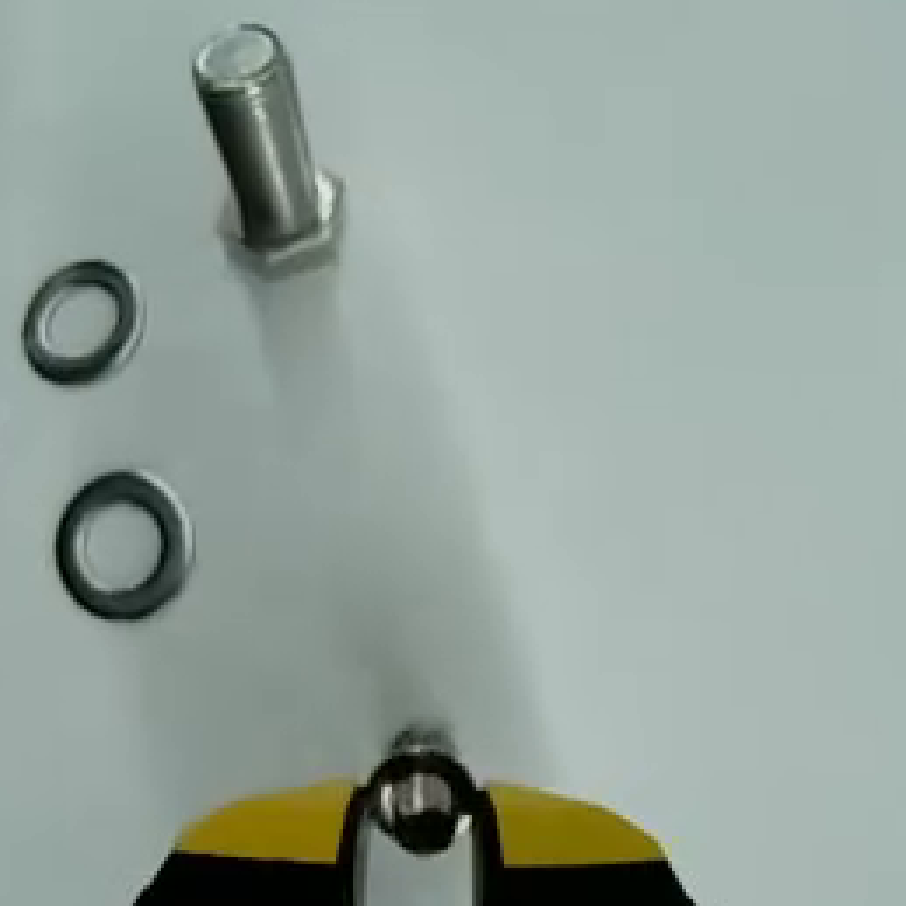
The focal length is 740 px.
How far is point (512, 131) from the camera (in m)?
0.19
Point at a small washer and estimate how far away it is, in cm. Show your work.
Pixel: (127, 487)
Opposite edges: (124, 473), (124, 617)
Size in pixels = 617 - 473 = 144 px
Actual size ~ 3.5 cm
Depth = focal length * actual size / size in pixels = 740 * 3.5 / 144 = 18.0 cm
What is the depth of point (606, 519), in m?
0.17
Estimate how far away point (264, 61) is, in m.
0.12
